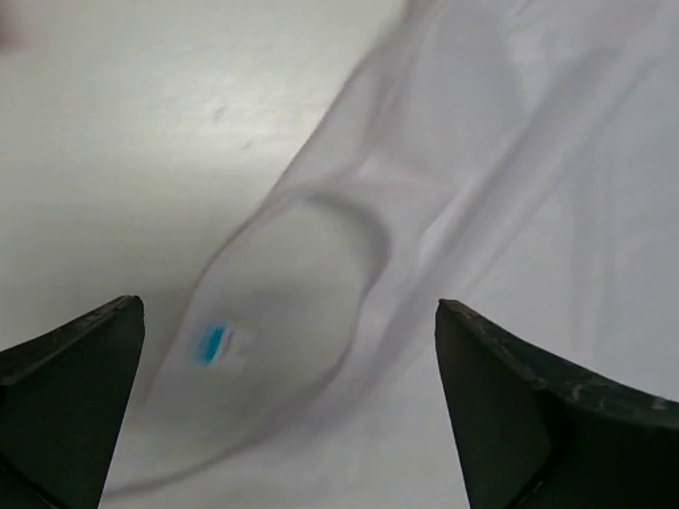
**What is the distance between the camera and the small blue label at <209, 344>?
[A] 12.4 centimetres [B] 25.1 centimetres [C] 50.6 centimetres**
[B]

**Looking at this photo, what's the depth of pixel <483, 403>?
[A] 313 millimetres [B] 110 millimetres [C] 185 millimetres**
[B]

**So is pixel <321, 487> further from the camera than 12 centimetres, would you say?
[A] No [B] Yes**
[B]

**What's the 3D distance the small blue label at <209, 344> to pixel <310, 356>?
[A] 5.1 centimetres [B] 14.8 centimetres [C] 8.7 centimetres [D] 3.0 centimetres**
[A]

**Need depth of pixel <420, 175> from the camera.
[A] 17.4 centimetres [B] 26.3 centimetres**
[B]

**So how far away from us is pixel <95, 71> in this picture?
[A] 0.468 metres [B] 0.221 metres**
[B]

